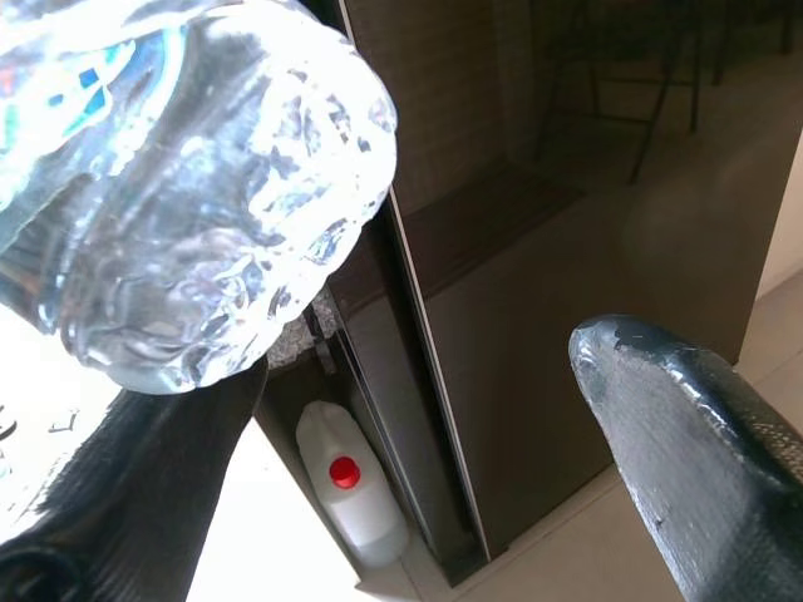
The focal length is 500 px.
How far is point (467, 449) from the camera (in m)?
0.557
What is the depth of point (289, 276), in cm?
8.6
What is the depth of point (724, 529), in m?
0.063
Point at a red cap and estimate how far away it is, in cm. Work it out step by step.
Position in the image: (344, 470)
Opposite edges: (333, 461), (355, 484)
Span in the image = √((355 - 333)² + (484 - 461)²) = 32 px
Real span ≈ 4.2 cm
Depth = focal length × real span / span in the image = 500 × 4.2 / 32 = 65.6 cm
